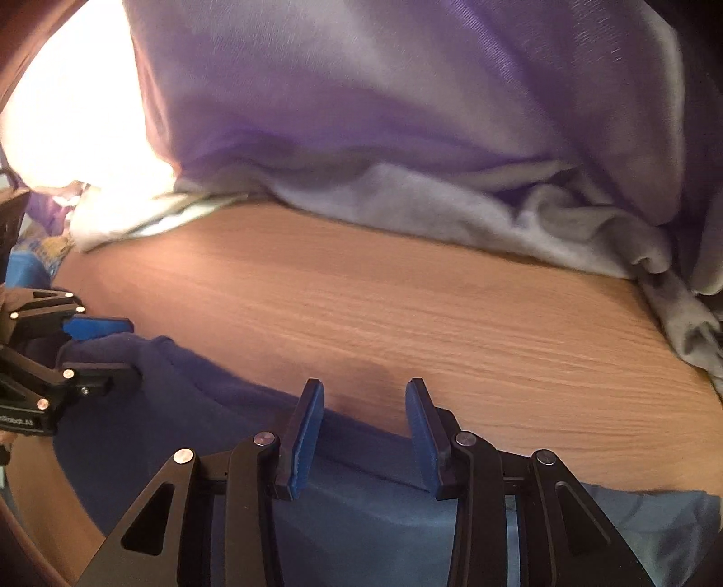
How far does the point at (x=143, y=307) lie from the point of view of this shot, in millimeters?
207
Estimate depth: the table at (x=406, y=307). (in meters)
0.172
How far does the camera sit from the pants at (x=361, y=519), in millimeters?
93
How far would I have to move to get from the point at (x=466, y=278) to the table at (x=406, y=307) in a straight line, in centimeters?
4.7
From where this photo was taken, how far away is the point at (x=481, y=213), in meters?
0.176
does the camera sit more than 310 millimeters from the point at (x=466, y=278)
Nope.
